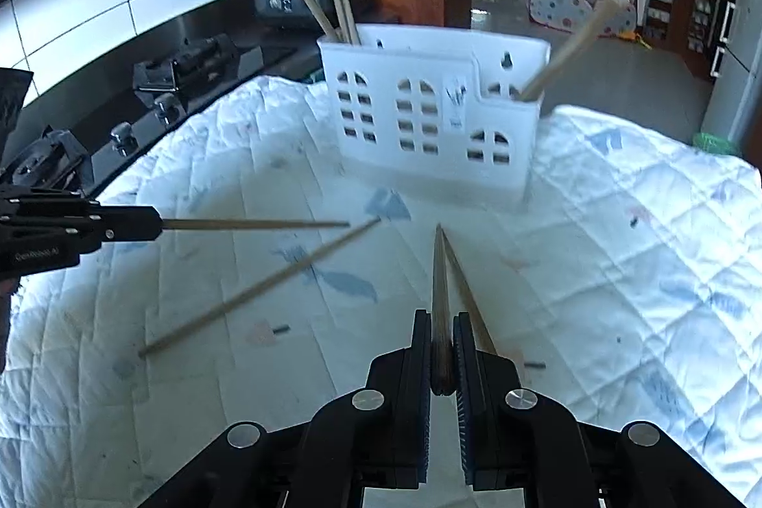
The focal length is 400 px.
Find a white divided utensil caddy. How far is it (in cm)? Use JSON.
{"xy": [428, 117], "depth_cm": 32.3}
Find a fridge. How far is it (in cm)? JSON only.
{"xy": [749, 67], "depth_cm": 130.4}
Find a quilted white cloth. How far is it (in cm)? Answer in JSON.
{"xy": [637, 275], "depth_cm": 30.2}
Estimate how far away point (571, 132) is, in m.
0.445
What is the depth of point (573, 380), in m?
0.238
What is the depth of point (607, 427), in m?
0.211
